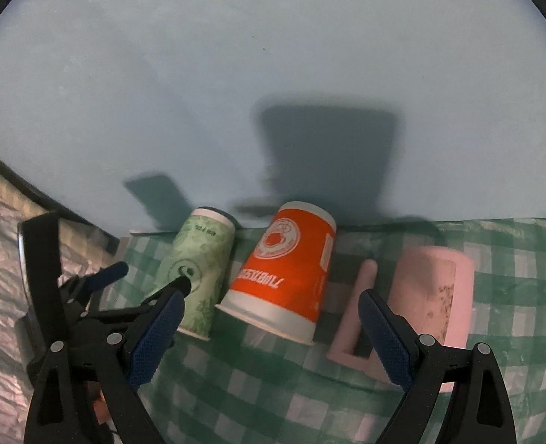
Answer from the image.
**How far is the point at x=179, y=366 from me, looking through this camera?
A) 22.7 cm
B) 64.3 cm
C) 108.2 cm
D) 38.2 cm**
A

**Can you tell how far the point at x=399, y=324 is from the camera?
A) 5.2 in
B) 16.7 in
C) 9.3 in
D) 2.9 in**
D

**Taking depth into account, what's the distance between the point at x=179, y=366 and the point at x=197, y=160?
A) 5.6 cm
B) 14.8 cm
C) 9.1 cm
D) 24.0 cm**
D

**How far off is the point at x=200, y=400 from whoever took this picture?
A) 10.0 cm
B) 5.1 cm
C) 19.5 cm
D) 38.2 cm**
C

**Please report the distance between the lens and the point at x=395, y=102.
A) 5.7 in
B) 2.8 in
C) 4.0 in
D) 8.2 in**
C

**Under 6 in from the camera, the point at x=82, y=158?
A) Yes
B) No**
B

